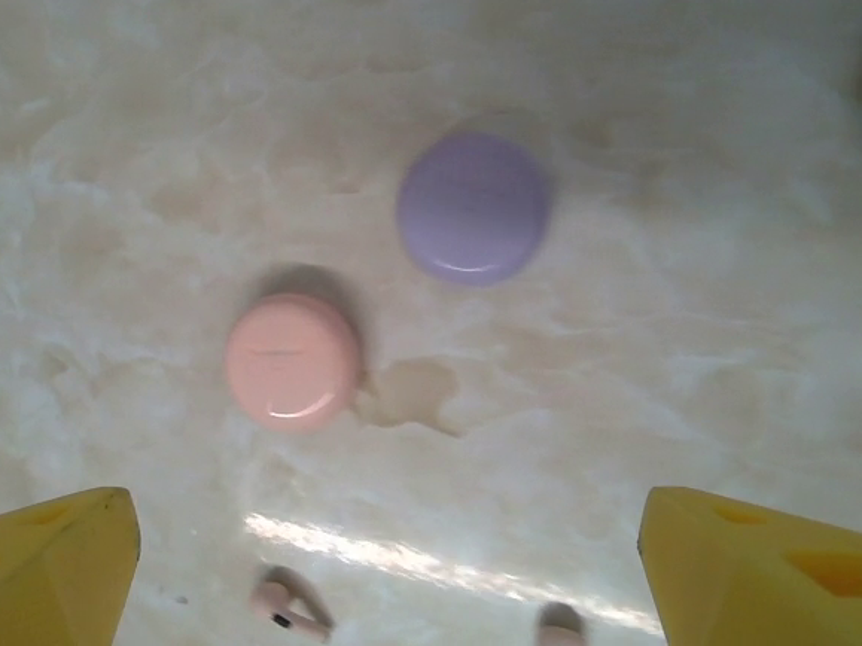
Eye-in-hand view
From this photo, how wide is the pink case at column 294, row 360?
Options: 3.0 cm | 1.2 cm | 1.9 cm | 4.8 cm
Answer: 4.8 cm
How far should the jaws open to grab the purple case at column 474, row 210?
Options: 10.4 cm | 4.8 cm
Answer: 4.8 cm
The pink case at column 294, row 360 vs the table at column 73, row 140, which is nearer the lens?
Options: the pink case | the table
Answer: the pink case
